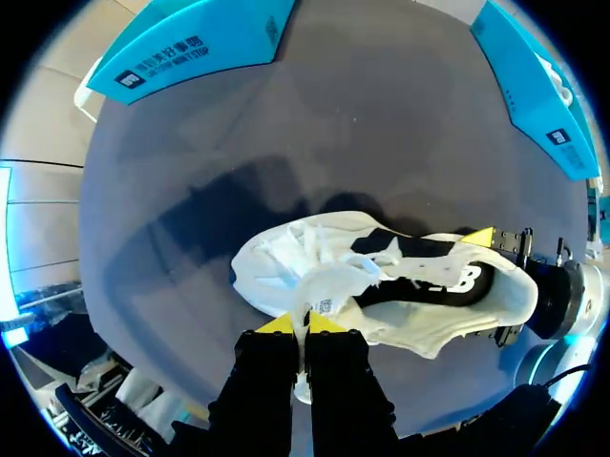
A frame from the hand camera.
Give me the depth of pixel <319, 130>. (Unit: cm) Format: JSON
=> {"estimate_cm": 21.1}
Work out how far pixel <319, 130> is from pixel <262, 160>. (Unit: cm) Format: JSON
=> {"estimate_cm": 7.4}
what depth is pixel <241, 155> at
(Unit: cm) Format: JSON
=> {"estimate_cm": 22.4}
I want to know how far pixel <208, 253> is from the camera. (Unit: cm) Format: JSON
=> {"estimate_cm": 23.5}
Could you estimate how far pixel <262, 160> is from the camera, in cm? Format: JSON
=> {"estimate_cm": 22.1}
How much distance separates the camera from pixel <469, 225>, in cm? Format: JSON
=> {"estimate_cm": 19.3}
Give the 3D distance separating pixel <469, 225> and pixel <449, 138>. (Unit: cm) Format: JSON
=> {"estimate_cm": 11.3}
